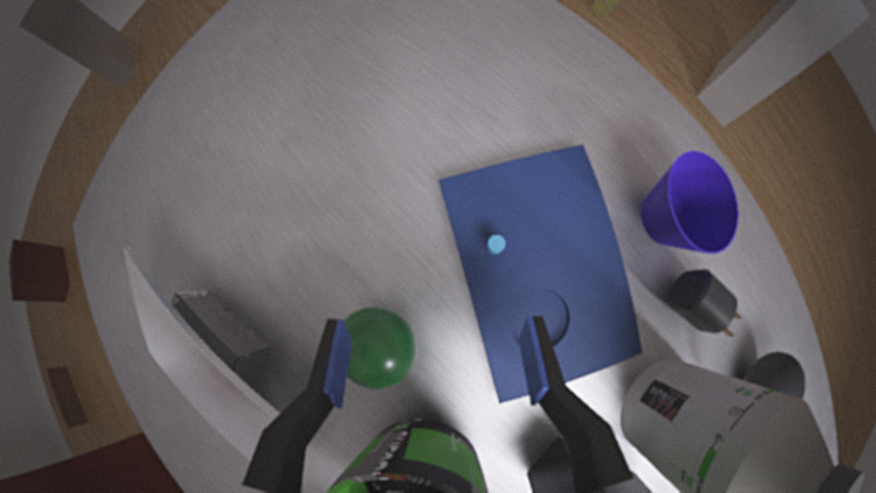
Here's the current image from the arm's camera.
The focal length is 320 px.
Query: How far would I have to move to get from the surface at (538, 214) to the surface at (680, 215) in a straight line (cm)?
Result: 10 centimetres
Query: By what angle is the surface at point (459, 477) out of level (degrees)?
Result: 87°
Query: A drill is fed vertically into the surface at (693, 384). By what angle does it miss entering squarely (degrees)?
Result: 90°
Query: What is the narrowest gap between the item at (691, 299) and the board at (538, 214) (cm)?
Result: 3 centimetres
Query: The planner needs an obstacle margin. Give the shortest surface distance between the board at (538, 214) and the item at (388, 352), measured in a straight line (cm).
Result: 3 centimetres
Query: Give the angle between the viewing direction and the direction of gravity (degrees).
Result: 8°
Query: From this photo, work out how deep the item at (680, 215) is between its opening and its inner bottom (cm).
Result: 4 centimetres
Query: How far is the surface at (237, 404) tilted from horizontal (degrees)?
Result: 29°
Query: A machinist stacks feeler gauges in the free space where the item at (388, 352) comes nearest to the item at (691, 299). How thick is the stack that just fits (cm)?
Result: 15 centimetres
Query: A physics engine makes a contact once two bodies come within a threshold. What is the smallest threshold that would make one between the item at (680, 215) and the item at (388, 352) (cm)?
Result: 14 centimetres
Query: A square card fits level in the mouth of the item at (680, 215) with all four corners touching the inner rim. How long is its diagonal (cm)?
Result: 5 centimetres
